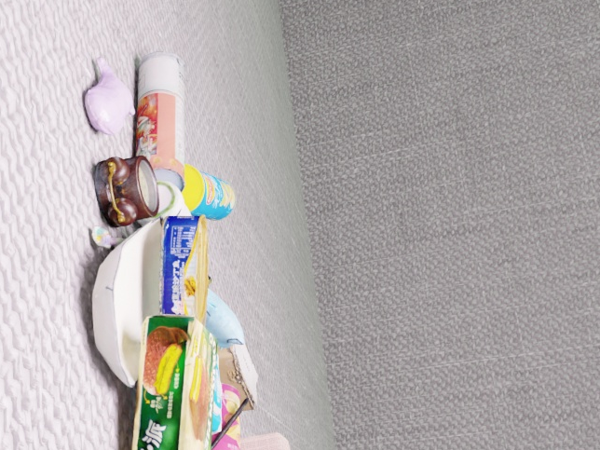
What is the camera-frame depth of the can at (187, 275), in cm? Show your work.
Edge pixels: (187, 216), (183, 315)
Physical size across the view ~ 12.1 cm
Size in the image = sqrt((187 - 183)**2 + (315 - 216)**2) = 99 px
Focal length ~ 850 px
Depth = focal length * physical size / size in the image = 850 * 12.1 / 99 = 103.9 cm
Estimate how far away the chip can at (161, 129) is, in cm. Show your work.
Edge pixels: (160, 52), (160, 180)
Physical size across the view ~ 17.8 cm
Size in the image = 180 - 52 = 128 px
Depth = focal length * physical size / size in the image = 850 * 17.8 / 128 = 118.2 cm
